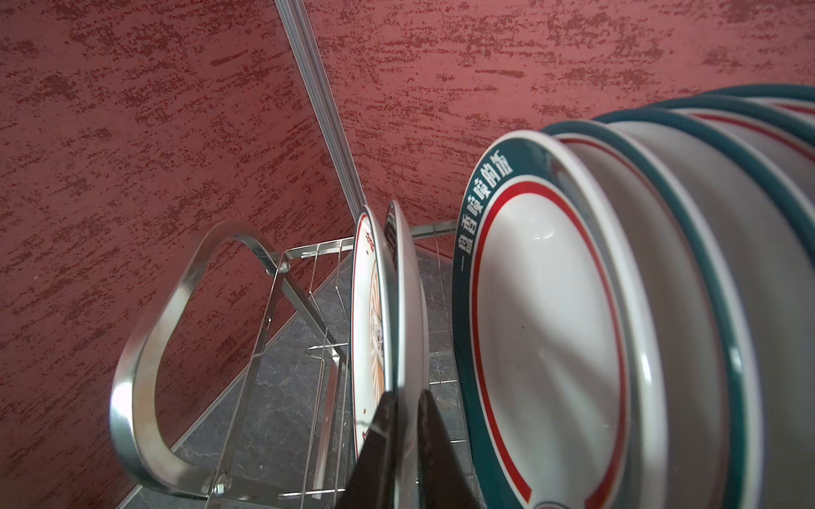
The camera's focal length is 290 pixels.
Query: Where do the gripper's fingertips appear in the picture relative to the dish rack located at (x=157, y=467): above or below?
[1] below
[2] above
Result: [2] above
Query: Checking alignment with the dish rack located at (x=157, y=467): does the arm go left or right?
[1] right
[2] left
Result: [2] left
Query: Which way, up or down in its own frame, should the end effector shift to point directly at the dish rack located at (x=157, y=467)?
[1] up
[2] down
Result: [2] down
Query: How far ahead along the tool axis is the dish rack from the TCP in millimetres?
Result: 21 millimeters
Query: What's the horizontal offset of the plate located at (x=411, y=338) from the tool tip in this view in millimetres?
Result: 4 millimeters right
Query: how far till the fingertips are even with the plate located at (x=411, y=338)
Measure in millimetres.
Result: 10 millimeters
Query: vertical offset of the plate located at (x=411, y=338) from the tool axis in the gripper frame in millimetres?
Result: 20 millimeters up
